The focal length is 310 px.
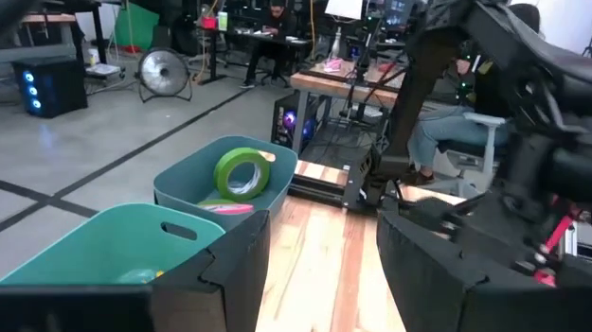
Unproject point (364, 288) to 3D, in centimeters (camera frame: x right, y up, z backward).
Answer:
(11.3, -20.4, -50.5)

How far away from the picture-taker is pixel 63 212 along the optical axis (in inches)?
68.75

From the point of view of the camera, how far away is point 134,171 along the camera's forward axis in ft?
7.22

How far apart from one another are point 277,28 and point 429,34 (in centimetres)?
366.2

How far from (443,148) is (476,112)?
0.31 m

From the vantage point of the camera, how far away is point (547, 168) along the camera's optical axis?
0.29 m

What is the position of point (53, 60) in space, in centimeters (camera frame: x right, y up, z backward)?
(-220.4, 96.4, -277.9)

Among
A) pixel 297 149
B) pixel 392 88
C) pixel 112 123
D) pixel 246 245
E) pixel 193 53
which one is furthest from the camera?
pixel 193 53

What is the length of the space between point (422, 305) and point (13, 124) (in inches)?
139.77

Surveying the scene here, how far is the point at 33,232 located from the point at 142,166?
0.81m

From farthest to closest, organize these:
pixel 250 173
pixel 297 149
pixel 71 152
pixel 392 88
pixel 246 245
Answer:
pixel 71 152 > pixel 297 149 > pixel 392 88 > pixel 250 173 > pixel 246 245

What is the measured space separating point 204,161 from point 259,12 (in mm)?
3798

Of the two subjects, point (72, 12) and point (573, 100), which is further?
point (72, 12)

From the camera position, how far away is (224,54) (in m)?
4.99

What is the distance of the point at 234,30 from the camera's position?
3.84m

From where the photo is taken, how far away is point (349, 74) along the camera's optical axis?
1.99m

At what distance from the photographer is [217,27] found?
12.847 ft

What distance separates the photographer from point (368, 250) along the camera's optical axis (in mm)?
591

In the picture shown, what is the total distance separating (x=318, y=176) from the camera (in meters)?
0.81

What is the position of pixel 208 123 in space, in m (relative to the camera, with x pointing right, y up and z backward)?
(-0.892, 0.435, -3.148)

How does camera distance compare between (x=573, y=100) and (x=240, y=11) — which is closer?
(x=573, y=100)

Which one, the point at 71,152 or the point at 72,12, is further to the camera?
the point at 72,12

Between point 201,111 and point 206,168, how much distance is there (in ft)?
9.92
